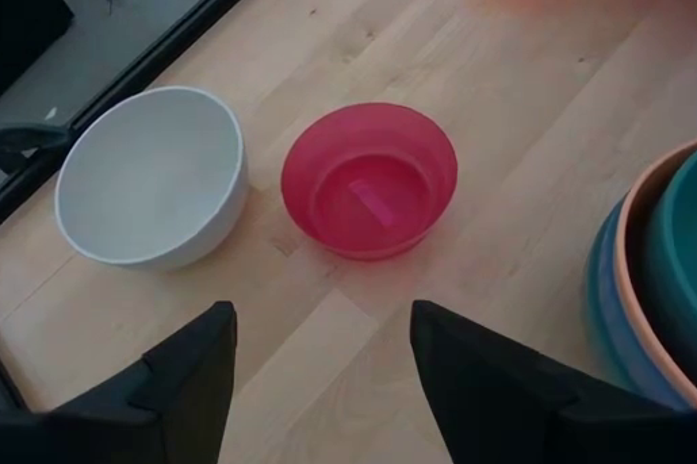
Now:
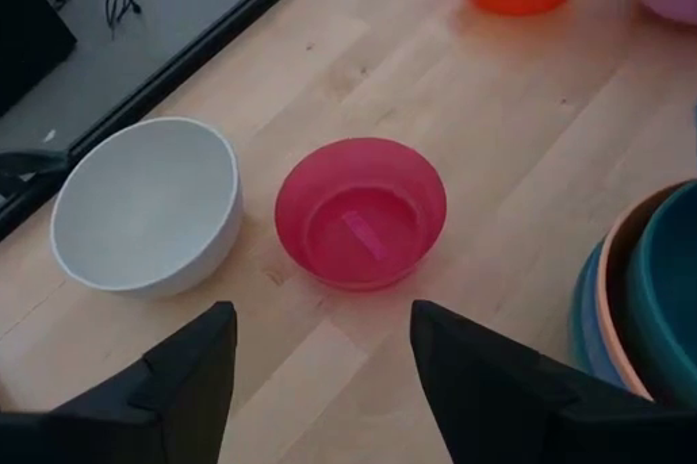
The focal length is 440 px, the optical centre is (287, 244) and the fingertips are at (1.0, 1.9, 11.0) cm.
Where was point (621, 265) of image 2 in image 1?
[642, 222]
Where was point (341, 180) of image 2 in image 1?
[349, 148]
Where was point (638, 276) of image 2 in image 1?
[659, 233]
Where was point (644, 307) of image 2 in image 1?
[665, 265]
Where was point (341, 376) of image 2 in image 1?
[351, 345]
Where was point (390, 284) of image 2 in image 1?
[400, 252]
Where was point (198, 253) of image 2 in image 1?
[204, 224]
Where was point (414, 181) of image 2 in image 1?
[424, 148]
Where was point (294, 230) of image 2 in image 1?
[301, 201]
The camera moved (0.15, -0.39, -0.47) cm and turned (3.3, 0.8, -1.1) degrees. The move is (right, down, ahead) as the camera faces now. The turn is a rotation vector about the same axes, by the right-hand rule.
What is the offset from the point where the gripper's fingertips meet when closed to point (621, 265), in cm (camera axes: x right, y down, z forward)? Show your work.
In image 1: (642, 222)
Lens distortion: small
Corrected for the turn = (642, 222) rotated by (-3.3, -0.8, 1.1) degrees = (632, 254)
Parallax in x = 632 − 621 = 11 px
Pixels from centre = 632 − 287 = 345 px
Depth = (focal length × move right − pixels from centre × move ahead) / parallax = (440 × 0.15 − 345 × (-0.47)) / 11 = (66 − (-162.15)) / 11 = 228.15 / 11 = 20.7 cm
Right of the camera ≈ 16.0 cm
Down from the camera ≈ 1.0 cm
Offset = (right, down, depth) − fingertips = (16.0, 1.0, 20.7) − (1.0, 1.9, 11.0) = (15.0, -0.9, 9.7) cm
Between the fingers? no
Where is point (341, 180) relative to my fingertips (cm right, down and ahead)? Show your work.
In image 1: (349, 148)
Lens distortion: small
Corrected for the turn = (349, 148) rotated by (-3.3, -0.8, 1.1) degrees = (344, 176)
Parallax in y = 176 − 180 = -4 px, too small to triangulate
Depth by eye ≈ 35.5 cm
Right of the camera = (x − centre x) × depth / focal length = (341 − 287) × 35.5 / 440 = 4.4 cm
Down from the camera = (y − centre y) × depth / focal length = (180 − 244) × 35.5 / 440 = -5.2 cm
Offset = (right, down, depth) − fingertips = (4.4, -5.2, 35.5) − (1.0, 1.9, 11.0) = (3.4, -7.1, 24.5) cm
Between the fingers? no
